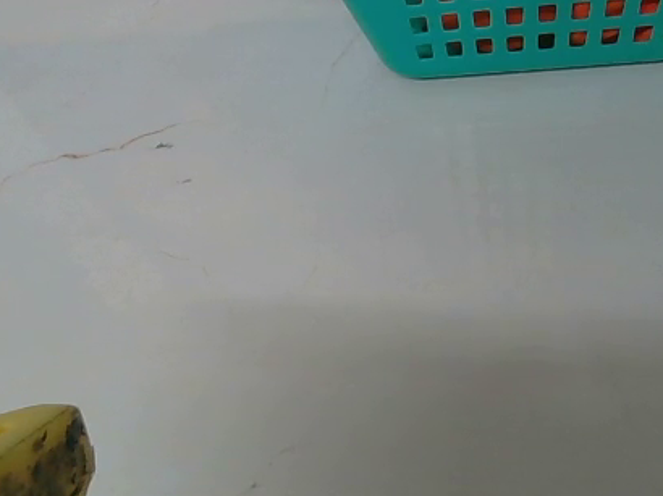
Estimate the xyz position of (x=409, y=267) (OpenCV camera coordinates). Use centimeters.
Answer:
(2.4, 0.6, 19.4)

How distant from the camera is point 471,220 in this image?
0.198 metres

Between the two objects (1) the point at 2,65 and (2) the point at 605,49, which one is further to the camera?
(1) the point at 2,65

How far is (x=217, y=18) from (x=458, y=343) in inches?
8.15

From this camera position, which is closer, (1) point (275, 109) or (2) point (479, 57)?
(2) point (479, 57)

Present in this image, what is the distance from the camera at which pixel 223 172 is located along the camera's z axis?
240 millimetres

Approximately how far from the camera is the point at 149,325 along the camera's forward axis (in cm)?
20.6

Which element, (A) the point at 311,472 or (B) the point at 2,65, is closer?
(A) the point at 311,472

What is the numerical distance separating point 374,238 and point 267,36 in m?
0.130

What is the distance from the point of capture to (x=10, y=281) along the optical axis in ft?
0.764

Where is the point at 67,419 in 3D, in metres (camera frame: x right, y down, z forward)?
(-0.037, 0.024, 0.095)

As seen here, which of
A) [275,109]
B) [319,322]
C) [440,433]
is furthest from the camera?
[275,109]

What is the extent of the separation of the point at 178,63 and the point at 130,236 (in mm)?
97

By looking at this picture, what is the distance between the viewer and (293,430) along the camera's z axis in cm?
17.3

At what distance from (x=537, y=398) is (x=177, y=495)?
0.316 feet

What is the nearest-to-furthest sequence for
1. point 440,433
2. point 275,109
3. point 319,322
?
point 440,433
point 319,322
point 275,109

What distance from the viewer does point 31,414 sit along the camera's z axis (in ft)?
0.302

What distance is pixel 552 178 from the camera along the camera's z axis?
0.200 m

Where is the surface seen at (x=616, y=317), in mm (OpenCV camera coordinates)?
(78, 19, 167)

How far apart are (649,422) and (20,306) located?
19.8 cm

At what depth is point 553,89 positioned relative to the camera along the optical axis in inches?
8.75

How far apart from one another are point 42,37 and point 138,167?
0.130 metres

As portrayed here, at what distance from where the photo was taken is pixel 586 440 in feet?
0.498
